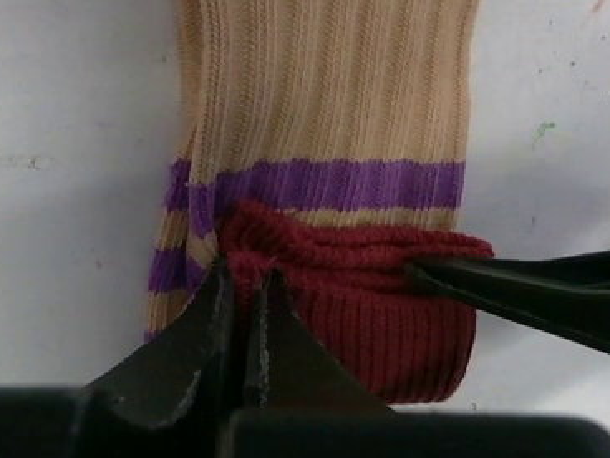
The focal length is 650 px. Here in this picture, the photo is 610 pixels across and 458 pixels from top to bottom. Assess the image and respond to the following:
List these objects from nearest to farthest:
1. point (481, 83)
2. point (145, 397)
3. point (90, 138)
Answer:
point (145, 397) → point (90, 138) → point (481, 83)

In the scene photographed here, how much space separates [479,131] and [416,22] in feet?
0.14

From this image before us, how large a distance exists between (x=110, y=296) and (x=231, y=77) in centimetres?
5.8

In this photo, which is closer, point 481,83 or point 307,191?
point 307,191

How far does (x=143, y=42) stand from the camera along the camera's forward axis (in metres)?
0.13

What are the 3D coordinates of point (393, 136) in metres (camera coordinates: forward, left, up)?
(0.161, -0.022, 0.023)

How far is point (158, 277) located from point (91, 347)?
0.02 meters

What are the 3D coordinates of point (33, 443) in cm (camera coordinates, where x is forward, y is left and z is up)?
(3.3, 1.4, -1.1)

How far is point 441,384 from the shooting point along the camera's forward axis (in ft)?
0.54

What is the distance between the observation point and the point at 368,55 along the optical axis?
15.3cm

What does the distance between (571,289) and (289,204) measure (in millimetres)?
63

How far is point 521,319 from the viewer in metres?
0.13

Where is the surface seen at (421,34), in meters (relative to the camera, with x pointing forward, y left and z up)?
(0.158, -0.029, 0.048)

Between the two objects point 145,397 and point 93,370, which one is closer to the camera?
point 145,397

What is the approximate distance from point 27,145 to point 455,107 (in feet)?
0.34

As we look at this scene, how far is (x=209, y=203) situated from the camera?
14.2 cm

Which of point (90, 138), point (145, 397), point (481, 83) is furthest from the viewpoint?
point (481, 83)

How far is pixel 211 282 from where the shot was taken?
0.13m

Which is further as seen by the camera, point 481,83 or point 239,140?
point 481,83

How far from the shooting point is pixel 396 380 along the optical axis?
6.23 inches

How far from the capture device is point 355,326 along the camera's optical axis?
0.500 feet

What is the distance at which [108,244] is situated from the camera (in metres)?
0.14

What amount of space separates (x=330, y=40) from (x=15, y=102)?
0.07 metres
